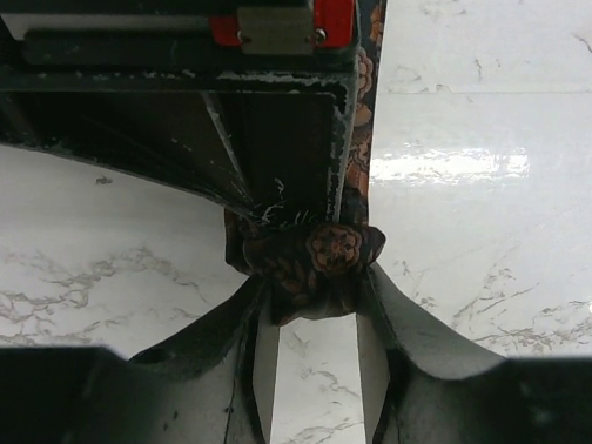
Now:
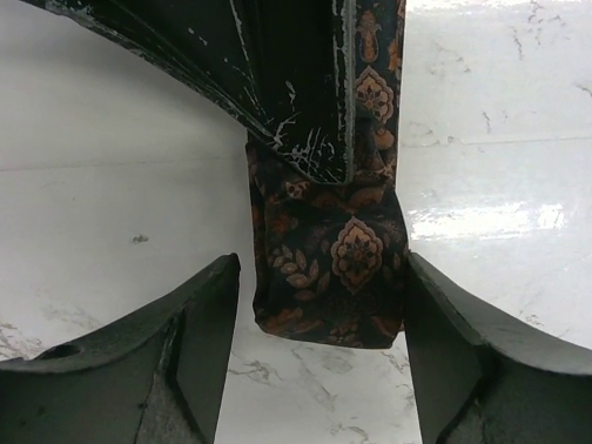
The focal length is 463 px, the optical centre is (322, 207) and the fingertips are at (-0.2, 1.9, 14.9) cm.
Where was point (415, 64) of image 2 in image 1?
[408, 1]
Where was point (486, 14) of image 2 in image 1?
out of view
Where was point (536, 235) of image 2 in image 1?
[517, 190]
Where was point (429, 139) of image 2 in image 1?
[417, 85]
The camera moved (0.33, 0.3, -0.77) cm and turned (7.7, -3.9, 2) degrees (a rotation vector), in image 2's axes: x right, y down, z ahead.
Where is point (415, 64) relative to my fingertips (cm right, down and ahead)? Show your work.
In image 1: (408, 1)
Lens distortion: small
With the camera's turn undone = (408, 1) rotated by (-7.7, 3.9, -2) degrees = (430, 66)
Parallax in x = 430 - 415 = 15 px
Pixels from centre = 430 - 322 = 108 px
Depth = (focal length × move right - pixels from centre × move ahead) / parallax = (463 × 0.33 - 108 × (-0.77)) / 15 = (152.79 - (-83.16)) / 15 = 235.95 / 15 = 15.7 cm
Right of the camera = (x - centre x) × depth / focal length = (415 - 322) × 15.7 / 463 = 3.2 cm
Down from the camera = (y - centre y) × depth / focal length = (64 - 207) × 15.7 / 463 = -4.8 cm
Offset = (right, down, depth) - fingertips = (3.2, -4.8, 15.7) - (-0.2, 1.9, 14.9) = (3.4, -6.7, 0.8) cm
Is that point where the fingertips would close? no
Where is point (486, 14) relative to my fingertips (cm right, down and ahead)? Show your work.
In image 1: out of view, so can't triangulate
Estimated depth ≈ 14.7 cm
Right of the camera = (x - centre x) × depth / focal length = (486 - 322) × 14.7 / 463 = 5.2 cm
Down from the camera = (y - centre y) × depth / focal length = (14 - 207) × 14.7 / 463 = -6.1 cm
Offset = (right, down, depth) - fingertips = (5.2, -6.1, 14.7) - (-0.2, 1.9, 14.9) = (5.4, -8.0, -0.2) cm
Is that point where the fingertips would close? no
